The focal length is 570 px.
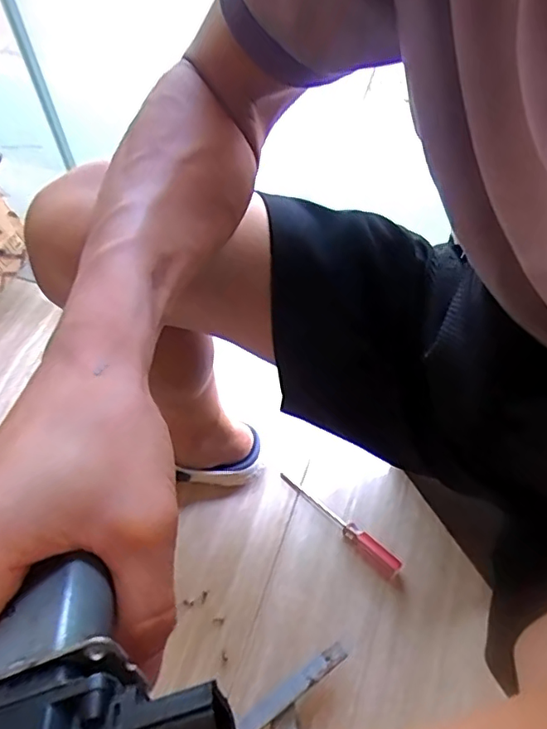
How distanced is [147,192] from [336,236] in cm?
19.2

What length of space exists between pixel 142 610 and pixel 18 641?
0.039m

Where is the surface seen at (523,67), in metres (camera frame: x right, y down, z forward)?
(0.094, -0.112, 0.214)

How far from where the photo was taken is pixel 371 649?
64.5 cm

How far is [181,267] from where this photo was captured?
0.966ft

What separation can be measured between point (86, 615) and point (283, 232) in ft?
1.026

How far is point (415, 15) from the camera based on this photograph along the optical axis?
25.6 centimetres

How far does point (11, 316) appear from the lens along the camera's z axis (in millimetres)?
880

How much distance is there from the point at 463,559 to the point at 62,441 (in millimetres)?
637

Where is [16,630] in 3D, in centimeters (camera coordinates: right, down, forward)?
(-7.9, 8.2, 17.4)

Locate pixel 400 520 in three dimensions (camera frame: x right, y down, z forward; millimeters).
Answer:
(164, 201, 730)

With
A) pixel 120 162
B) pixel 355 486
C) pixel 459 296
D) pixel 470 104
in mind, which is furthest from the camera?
pixel 355 486

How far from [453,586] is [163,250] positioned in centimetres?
58.7

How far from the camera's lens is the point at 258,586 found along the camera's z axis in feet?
2.265

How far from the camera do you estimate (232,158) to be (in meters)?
0.342

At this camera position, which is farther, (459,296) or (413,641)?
(413,641)

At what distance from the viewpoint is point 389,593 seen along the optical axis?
68.0cm

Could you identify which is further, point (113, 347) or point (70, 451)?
point (113, 347)

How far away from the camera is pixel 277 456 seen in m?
0.767

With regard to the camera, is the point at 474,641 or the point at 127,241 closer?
the point at 127,241

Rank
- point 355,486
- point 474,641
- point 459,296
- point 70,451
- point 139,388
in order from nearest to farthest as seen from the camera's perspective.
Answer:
point 70,451
point 139,388
point 459,296
point 474,641
point 355,486

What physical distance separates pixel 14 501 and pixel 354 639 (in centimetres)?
57.2

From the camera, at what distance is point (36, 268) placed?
407mm
